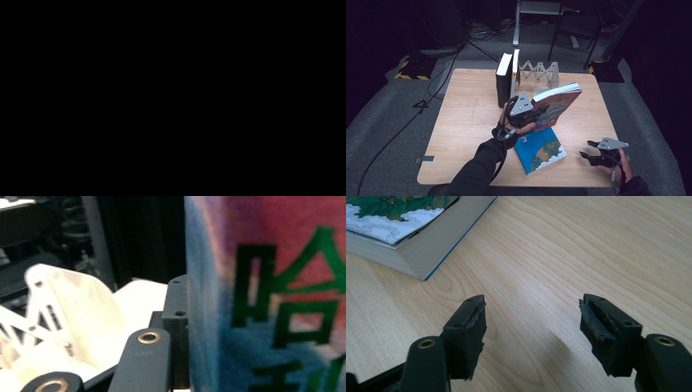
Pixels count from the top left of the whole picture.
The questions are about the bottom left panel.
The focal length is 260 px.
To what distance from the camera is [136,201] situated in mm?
1359

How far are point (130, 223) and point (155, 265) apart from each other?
0.262 meters

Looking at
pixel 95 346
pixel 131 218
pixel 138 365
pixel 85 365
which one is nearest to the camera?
pixel 138 365

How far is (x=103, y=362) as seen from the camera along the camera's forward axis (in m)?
0.380

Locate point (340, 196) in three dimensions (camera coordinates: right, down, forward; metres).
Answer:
(0.020, -0.012, 0.031)

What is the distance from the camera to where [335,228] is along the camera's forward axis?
3.2 cm

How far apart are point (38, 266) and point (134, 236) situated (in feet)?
3.827

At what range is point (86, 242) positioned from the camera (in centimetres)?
189.6

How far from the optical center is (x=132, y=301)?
22.47 inches

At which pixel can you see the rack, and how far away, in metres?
[32,316], 0.351 metres

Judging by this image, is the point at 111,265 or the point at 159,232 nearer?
the point at 159,232

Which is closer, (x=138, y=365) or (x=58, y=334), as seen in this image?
(x=138, y=365)

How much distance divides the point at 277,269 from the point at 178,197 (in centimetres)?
135.5

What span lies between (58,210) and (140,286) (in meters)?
1.471

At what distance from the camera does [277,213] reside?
3.2 cm

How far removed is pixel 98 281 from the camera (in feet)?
0.924

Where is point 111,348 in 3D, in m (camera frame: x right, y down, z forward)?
(-0.078, 0.070, 0.343)

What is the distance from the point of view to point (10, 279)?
138.4cm
